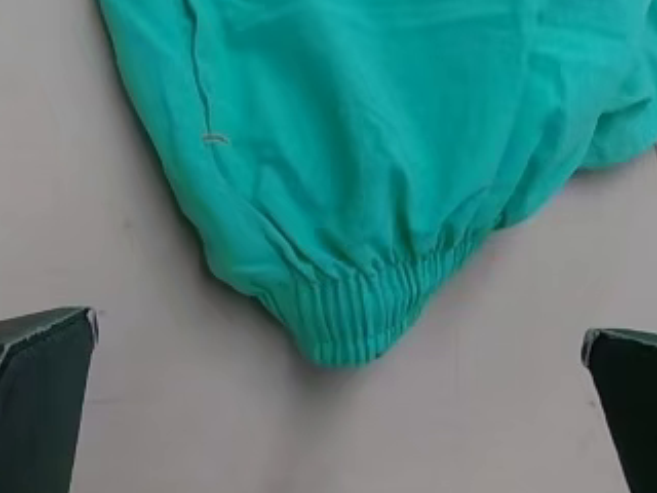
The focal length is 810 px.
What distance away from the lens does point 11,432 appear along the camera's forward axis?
0.228ft

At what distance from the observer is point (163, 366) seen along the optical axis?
7.55 inches

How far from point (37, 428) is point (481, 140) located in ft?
0.505

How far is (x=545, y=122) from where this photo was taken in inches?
8.63

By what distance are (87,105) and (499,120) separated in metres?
0.103

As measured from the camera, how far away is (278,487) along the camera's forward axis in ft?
0.659

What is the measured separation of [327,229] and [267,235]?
1.5 centimetres

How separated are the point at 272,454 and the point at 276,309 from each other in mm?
37

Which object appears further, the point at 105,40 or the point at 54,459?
the point at 105,40

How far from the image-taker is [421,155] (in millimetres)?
206

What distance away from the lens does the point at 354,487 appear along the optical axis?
0.702 feet

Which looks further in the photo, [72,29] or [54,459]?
[72,29]

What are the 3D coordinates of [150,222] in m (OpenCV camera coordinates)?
(-0.044, -0.006, 0.199)

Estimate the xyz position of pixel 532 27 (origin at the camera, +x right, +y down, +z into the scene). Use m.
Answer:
(0.053, -0.057, 0.218)

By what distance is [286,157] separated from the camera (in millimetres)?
202

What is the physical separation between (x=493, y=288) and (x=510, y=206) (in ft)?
0.145

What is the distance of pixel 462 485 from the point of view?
0.771ft

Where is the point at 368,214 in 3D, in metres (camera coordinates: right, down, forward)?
(0.010, -0.007, 0.196)

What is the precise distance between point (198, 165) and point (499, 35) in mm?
86

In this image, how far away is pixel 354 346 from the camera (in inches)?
8.04
